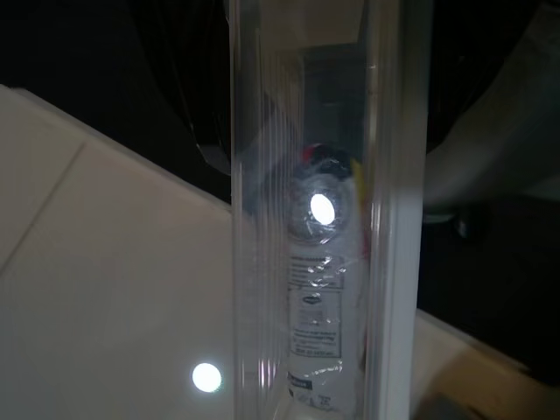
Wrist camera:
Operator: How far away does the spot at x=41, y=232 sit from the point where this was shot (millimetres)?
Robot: 641 mm.
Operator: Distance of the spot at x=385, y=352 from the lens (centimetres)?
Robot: 9.4 cm.
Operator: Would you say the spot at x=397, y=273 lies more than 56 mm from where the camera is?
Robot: Yep.
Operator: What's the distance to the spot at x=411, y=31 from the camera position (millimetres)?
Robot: 74 mm.
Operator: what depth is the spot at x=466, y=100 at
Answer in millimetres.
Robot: 78 mm.
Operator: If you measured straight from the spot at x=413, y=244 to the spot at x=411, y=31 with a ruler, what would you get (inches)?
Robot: 1.9 in.
